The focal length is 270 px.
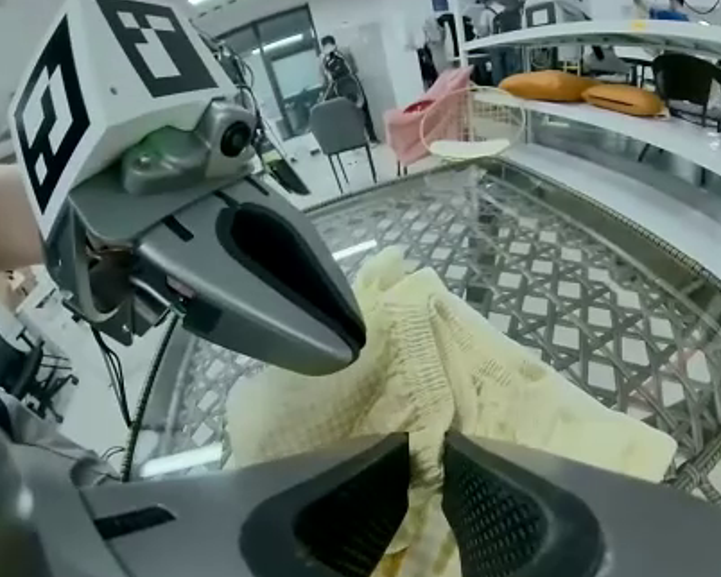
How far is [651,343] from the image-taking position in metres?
0.139

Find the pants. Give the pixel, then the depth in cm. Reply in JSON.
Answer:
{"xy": [542, 389], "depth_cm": 14.3}

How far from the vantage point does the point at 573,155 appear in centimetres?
151.8

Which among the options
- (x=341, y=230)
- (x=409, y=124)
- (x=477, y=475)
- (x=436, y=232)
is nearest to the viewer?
(x=477, y=475)

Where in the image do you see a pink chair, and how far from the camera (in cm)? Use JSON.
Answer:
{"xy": [433, 122], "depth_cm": 173.4}

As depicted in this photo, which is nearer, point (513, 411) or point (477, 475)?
point (477, 475)

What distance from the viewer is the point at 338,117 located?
2132 millimetres

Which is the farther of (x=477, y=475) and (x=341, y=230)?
(x=341, y=230)

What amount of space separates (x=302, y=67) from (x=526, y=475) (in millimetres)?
6136

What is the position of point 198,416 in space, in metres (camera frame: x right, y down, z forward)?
(-0.169, 0.125, 0.252)

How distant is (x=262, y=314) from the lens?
10.8 centimetres

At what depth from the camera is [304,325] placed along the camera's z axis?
118mm

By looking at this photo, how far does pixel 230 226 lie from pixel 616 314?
28.9 cm

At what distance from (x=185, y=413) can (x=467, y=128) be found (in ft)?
7.911

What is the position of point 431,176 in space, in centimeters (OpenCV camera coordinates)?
(13.1, -22.1, 50.0)

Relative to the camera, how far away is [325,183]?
10.473 ft

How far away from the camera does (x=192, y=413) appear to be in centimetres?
25.9

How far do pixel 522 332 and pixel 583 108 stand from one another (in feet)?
4.767

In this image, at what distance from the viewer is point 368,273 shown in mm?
253
